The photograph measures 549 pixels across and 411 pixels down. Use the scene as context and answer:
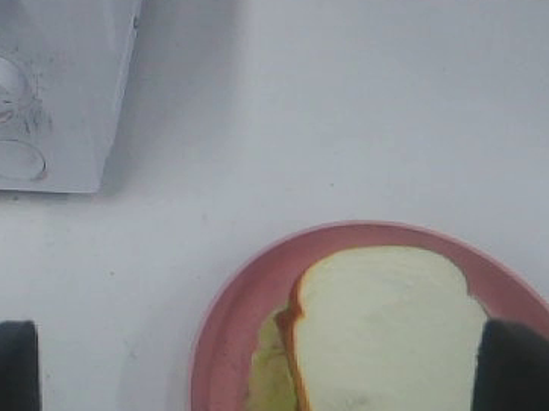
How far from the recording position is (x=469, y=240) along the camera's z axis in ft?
1.569

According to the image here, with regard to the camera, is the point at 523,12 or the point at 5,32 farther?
the point at 523,12

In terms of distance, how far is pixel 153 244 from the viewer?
0.462m

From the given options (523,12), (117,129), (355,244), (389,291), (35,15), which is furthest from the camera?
(523,12)

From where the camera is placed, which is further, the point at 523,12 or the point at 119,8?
the point at 523,12

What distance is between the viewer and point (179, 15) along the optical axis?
0.596 m

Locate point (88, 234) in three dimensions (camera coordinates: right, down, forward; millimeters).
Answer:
(-114, 18, 464)

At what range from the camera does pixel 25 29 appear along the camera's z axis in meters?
0.362

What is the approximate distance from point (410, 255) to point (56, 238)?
21.2cm

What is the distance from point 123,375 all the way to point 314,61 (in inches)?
11.09

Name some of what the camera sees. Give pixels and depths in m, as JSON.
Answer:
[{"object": "sandwich", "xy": [390, 381], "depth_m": 0.360}]

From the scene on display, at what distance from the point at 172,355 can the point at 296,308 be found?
0.081m

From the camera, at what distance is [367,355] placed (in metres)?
0.368

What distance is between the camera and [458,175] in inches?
20.13

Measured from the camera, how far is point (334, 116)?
539 mm

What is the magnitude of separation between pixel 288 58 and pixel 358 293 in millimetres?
244

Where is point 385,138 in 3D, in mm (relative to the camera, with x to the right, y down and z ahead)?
(78, -47, 528)

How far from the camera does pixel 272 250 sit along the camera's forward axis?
0.427m
